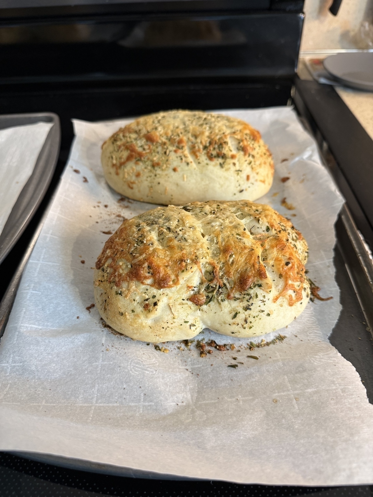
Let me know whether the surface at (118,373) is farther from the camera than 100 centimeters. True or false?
false
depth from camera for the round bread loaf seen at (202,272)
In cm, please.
52.0 centimeters
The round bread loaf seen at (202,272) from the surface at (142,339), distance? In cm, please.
8.0 centimeters
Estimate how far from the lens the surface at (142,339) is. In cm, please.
52.1 centimeters
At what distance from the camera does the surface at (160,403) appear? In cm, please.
48.2 centimeters
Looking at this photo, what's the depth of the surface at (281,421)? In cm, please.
46.2 centimeters
